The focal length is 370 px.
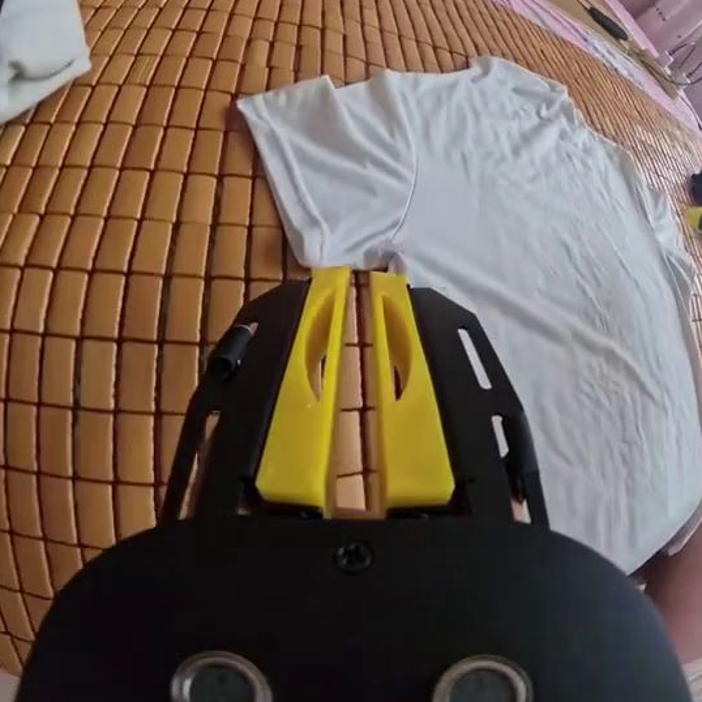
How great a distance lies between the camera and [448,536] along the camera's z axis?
55mm

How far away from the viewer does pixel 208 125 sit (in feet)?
0.776

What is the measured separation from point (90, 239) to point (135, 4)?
11.02 inches

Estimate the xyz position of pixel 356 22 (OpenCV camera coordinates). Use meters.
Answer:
(0.003, -0.372, 0.310)

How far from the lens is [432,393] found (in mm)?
82

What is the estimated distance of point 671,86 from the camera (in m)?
0.684

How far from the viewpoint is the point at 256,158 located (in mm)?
247

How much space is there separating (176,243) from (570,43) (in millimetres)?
863

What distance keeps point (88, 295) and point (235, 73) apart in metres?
0.222

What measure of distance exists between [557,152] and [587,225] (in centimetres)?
10.8

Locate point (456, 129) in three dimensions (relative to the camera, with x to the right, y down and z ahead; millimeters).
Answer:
(109, -223, 320)

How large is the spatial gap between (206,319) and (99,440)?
0.326 ft

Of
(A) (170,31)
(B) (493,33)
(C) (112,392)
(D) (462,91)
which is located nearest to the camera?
(C) (112,392)

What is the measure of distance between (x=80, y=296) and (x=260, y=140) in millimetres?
172

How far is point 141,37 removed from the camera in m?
0.223

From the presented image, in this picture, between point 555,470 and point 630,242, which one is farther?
point 630,242

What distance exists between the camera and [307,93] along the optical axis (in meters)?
0.257

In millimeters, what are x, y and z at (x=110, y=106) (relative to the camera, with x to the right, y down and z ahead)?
(-198, -181, 212)

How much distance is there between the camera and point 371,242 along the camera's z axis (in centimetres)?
26.3

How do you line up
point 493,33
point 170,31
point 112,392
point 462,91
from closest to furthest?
1. point 112,392
2. point 170,31
3. point 462,91
4. point 493,33

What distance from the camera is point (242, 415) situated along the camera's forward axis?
77mm

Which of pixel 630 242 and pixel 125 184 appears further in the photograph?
pixel 630 242
